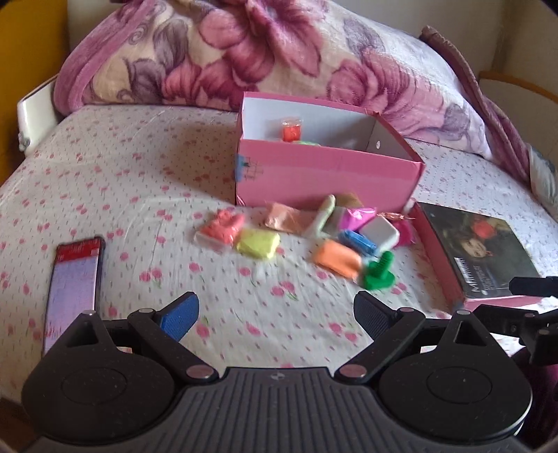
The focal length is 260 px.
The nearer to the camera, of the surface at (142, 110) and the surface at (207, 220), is the surface at (207, 220).
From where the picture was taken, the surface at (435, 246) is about 339 mm away.
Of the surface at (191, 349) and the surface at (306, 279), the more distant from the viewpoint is the surface at (306, 279).
